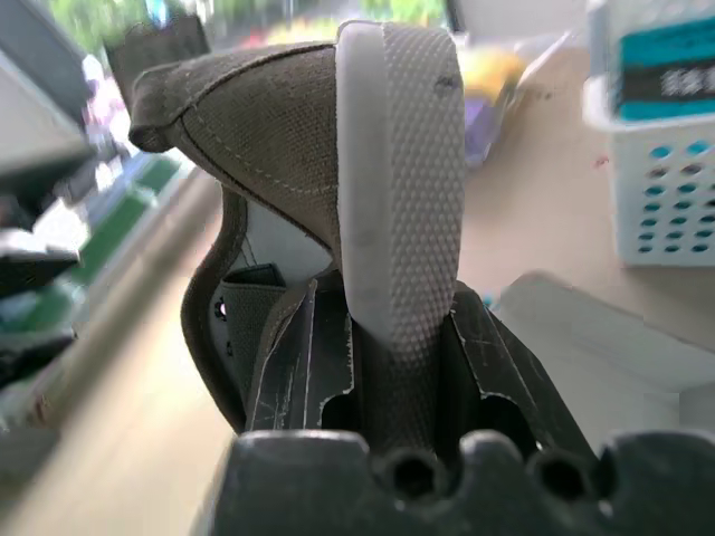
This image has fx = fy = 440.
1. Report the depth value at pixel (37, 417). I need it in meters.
0.425 meters or so.
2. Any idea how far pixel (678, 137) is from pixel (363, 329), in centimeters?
~21.7 centimeters
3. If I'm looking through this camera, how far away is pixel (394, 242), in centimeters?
6.6 centimeters from the camera.
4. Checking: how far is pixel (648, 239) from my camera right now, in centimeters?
I'd estimate 27.3 centimeters.
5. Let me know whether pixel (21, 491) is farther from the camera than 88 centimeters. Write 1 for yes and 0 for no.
0
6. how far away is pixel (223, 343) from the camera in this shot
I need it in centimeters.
Pixel (223, 343) sits about 15.3 centimeters away.
